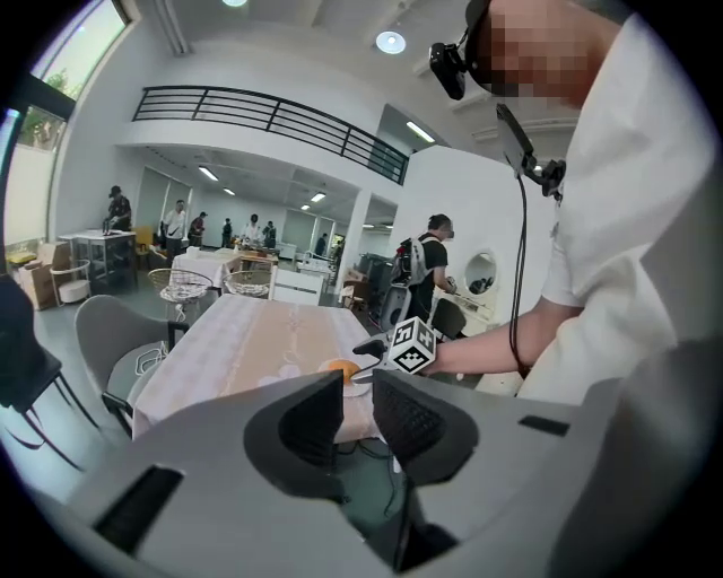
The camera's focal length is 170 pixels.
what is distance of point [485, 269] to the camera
200.9 centimetres
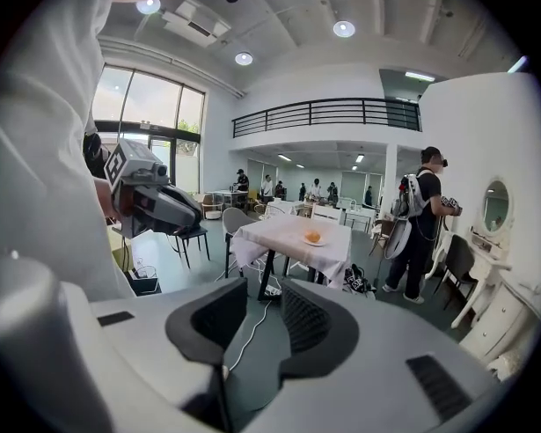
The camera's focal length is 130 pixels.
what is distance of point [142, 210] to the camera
14.3 centimetres
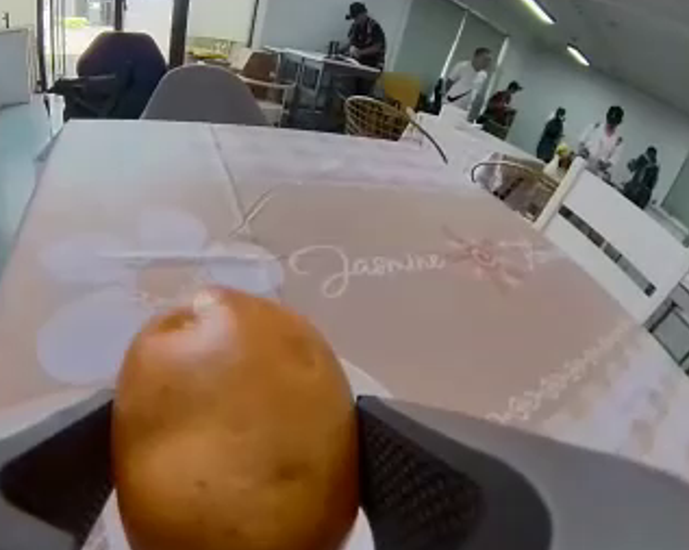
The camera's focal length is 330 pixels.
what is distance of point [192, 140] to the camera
39.2 centimetres
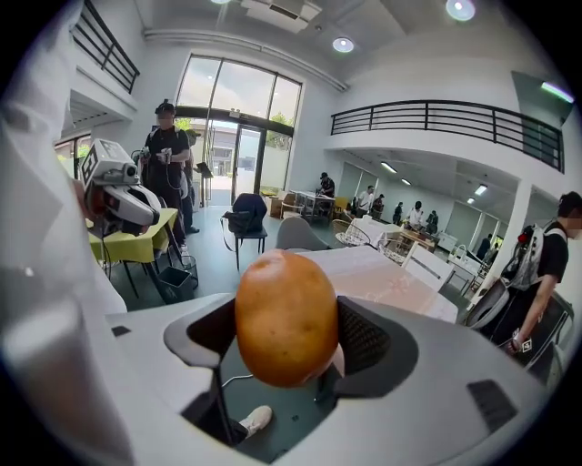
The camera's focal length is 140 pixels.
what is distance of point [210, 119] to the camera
262.6 centimetres
